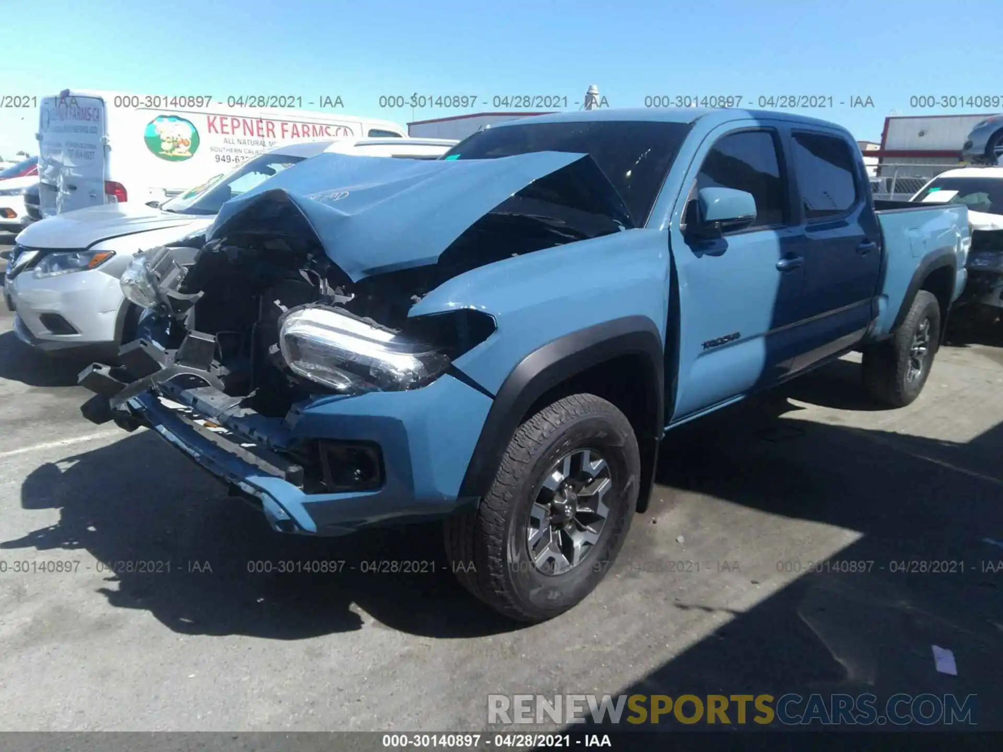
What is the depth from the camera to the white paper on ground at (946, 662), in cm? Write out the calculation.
Edge pixels: (932, 645), (957, 674)
Real size parallel to the image plane ~ 14.0 cm
Apparent size = sqrt((957 - 932)**2 + (674 - 645)**2) = 38 px
Focal length ~ 790 px
Distance from the camera = focal length * real size / apparent size = 790 * 14.0 / 38 = 291.1 cm
